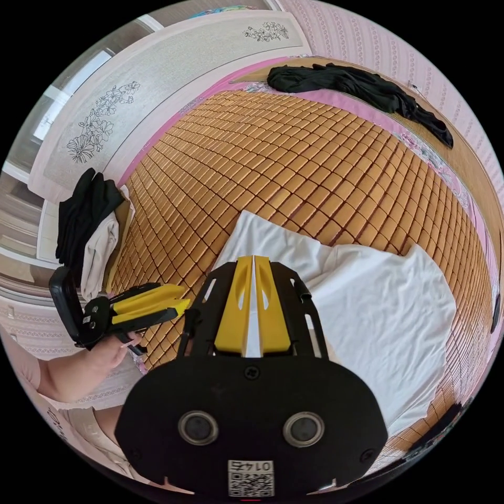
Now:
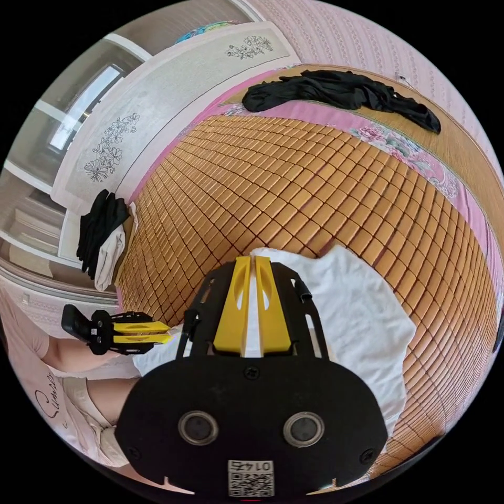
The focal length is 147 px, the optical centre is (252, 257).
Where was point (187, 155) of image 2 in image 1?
[201, 127]
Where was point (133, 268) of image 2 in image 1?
[132, 268]
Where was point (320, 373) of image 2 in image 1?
on the gripper
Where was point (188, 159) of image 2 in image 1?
[205, 132]
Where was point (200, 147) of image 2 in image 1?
[220, 120]
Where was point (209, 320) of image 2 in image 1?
on the gripper
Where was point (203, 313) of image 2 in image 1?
on the gripper
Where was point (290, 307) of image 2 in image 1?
on the gripper
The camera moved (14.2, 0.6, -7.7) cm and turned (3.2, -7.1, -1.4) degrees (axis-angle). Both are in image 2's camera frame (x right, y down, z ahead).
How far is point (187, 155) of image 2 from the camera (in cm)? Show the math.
Match in image 1: (201, 127)
Lens distortion: too large to triangulate
Depth by eye ~ 43.3 cm
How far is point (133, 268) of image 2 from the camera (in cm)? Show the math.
Match in image 1: (132, 268)
Lens distortion: too large to triangulate
Depth by eye ~ 38.5 cm
